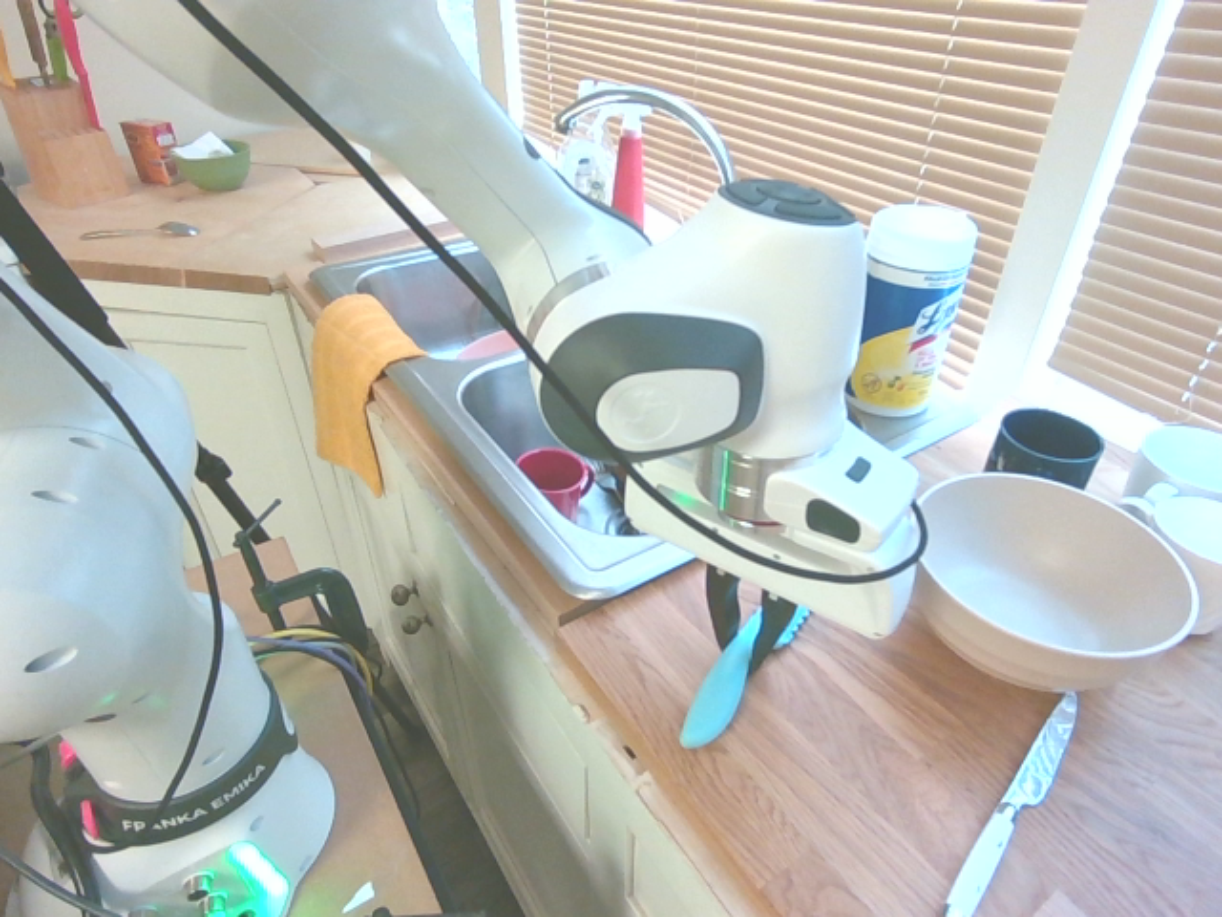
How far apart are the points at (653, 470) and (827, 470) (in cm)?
12.7
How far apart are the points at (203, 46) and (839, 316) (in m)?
0.282
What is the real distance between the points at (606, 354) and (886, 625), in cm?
24.1
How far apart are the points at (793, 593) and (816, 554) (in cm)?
3.8
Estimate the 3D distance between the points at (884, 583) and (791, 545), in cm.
6.2
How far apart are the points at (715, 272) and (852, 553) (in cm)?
18.0
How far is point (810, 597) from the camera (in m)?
0.474
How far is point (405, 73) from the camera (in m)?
0.311
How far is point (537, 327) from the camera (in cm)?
38.8
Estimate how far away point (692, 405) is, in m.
0.361
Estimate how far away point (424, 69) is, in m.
0.326
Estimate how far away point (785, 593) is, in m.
0.487
